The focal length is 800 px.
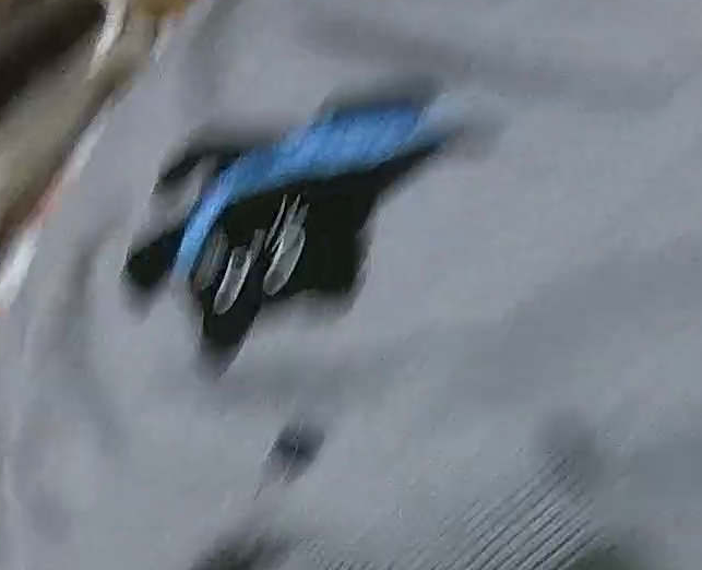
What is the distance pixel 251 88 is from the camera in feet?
1.794

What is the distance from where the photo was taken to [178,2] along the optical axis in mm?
758

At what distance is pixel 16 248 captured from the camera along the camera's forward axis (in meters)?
0.573

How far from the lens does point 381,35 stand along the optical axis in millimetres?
510

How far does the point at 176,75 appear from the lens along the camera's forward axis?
59.3 cm
